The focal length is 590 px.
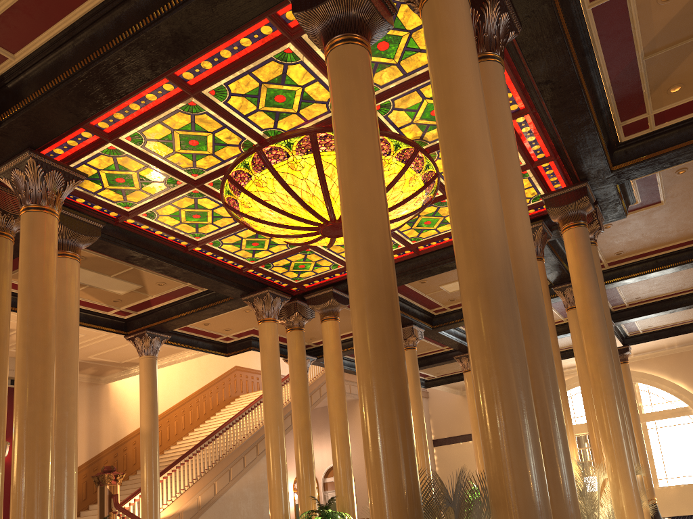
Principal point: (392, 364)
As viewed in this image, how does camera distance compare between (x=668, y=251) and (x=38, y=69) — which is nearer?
(x=38, y=69)

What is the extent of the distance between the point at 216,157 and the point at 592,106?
4415 mm

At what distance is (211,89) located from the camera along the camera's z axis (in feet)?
19.6

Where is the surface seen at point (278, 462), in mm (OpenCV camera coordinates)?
(-1954, 1704, 10175)

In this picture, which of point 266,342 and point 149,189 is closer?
point 149,189

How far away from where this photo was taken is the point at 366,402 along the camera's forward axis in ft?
12.8

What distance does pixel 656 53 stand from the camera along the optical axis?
6264mm

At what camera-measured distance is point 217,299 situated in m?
11.2

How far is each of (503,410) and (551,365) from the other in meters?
1.03

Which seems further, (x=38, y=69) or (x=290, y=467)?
(x=290, y=467)

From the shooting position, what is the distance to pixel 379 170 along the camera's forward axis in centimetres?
431

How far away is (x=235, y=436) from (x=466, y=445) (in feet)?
41.0

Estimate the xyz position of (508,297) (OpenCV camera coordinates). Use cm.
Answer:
(71, -41, 363)

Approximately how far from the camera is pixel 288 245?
382 inches

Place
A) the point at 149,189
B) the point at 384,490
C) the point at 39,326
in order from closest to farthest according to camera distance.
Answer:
the point at 384,490
the point at 39,326
the point at 149,189

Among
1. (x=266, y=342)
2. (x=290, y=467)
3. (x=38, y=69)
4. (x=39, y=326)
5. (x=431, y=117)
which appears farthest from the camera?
(x=290, y=467)

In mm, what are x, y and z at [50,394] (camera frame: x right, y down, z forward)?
(-3434, 310, 5907)

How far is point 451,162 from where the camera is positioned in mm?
3875

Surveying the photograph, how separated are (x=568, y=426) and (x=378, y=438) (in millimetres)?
5677

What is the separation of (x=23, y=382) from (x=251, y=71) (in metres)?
3.77

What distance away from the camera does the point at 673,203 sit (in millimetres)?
9961

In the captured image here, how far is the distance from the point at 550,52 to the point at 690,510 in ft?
68.0

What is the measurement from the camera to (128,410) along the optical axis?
57.5ft
